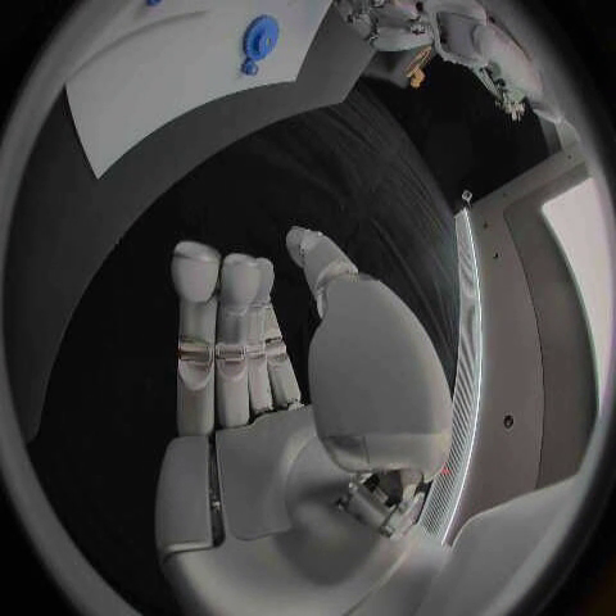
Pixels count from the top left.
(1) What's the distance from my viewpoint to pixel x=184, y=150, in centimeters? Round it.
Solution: roughly 19 centimeters
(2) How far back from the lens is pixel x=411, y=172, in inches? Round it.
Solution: roughly 57 inches
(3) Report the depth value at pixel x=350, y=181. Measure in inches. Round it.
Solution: roughly 35 inches
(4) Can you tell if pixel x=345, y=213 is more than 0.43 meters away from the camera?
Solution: yes
